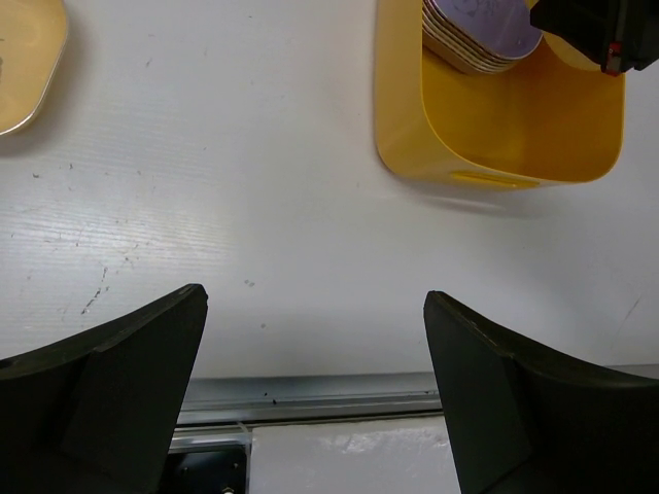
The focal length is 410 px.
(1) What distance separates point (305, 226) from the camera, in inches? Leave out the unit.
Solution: 15.0
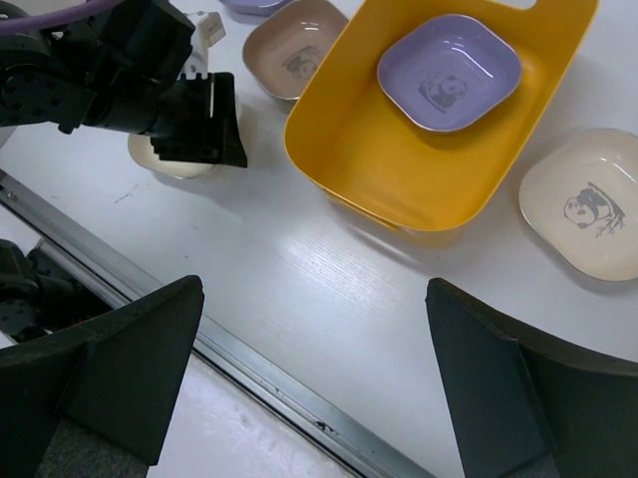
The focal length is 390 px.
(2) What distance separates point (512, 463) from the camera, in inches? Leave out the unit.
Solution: 3.2
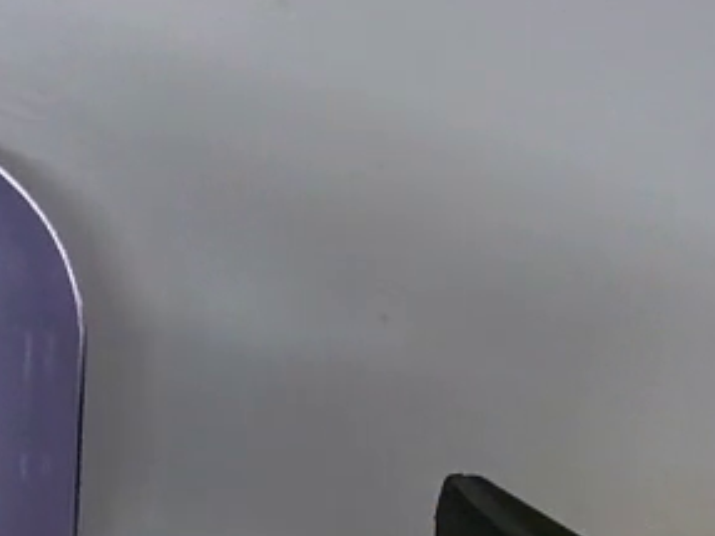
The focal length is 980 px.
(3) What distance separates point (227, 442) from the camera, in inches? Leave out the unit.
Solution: 10.1
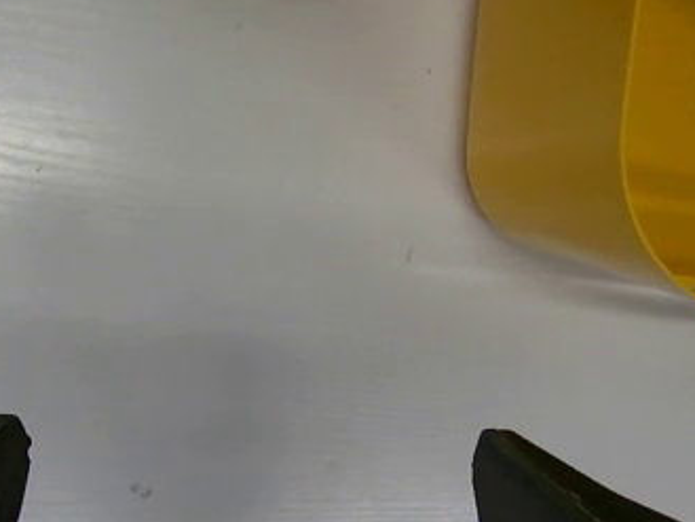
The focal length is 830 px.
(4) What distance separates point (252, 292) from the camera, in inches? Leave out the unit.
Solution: 12.7
